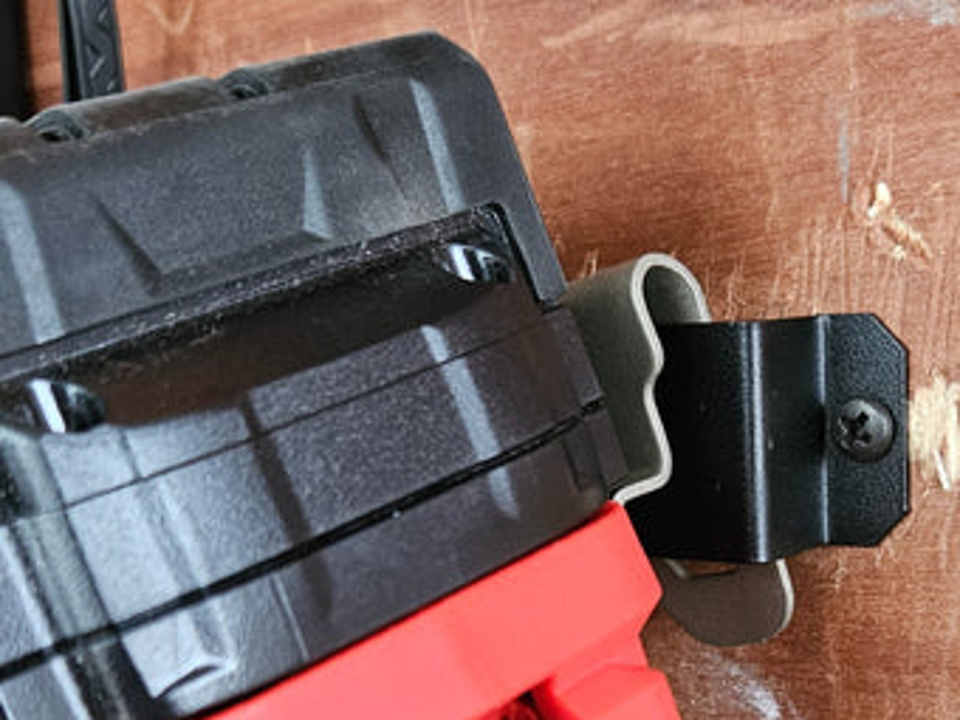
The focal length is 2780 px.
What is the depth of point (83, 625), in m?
0.29
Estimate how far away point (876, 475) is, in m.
0.36
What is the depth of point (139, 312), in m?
0.30
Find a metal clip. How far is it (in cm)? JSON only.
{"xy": [744, 439], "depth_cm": 36.0}
